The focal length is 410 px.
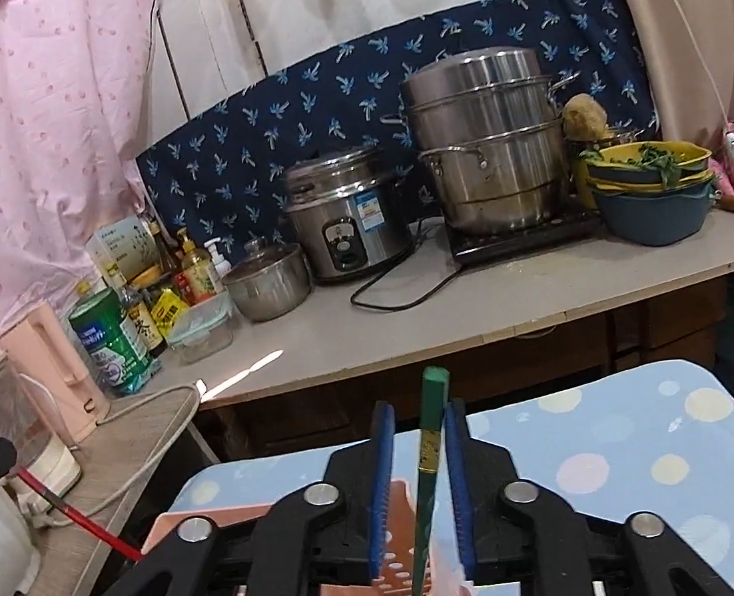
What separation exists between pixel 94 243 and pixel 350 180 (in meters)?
0.73

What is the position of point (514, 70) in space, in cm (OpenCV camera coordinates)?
(23.0, -37.7, 57.3)

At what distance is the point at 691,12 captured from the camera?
571 millimetres

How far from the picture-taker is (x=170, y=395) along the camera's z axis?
0.62 meters

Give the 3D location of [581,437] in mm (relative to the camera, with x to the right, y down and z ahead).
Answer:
(202, 133, 340)

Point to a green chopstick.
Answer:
(428,465)

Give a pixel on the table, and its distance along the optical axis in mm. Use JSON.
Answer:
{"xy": [647, 465], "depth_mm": 274}

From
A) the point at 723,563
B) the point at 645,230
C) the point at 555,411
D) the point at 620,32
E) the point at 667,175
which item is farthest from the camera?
the point at 620,32

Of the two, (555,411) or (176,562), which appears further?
(555,411)

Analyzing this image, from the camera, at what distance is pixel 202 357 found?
78.2 cm

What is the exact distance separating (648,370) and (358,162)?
2.102 ft

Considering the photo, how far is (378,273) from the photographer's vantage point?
86.0cm

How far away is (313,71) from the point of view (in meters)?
0.94

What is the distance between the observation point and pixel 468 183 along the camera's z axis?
67.7cm

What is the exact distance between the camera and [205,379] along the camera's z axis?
2.286 feet

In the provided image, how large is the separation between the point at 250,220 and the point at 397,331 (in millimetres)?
738

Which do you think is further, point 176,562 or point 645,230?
point 645,230

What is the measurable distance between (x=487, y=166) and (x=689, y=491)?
0.56m

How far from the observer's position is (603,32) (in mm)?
732
